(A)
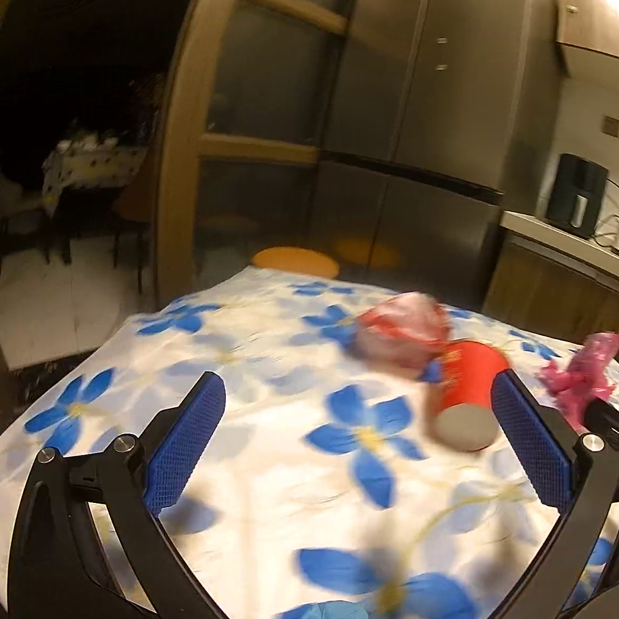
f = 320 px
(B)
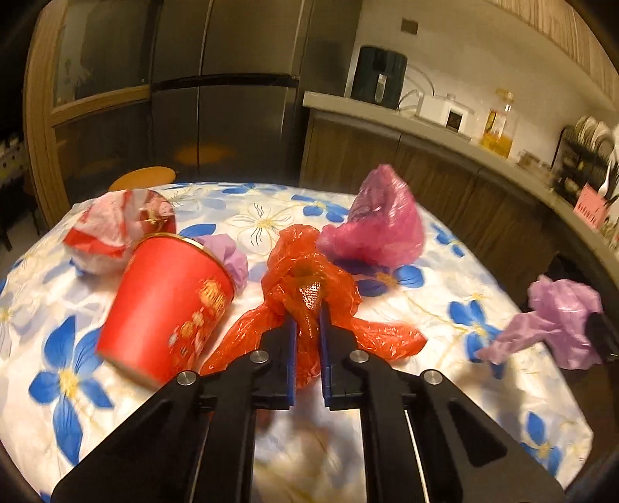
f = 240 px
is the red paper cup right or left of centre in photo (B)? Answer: left
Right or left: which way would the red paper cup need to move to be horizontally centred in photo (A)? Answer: left
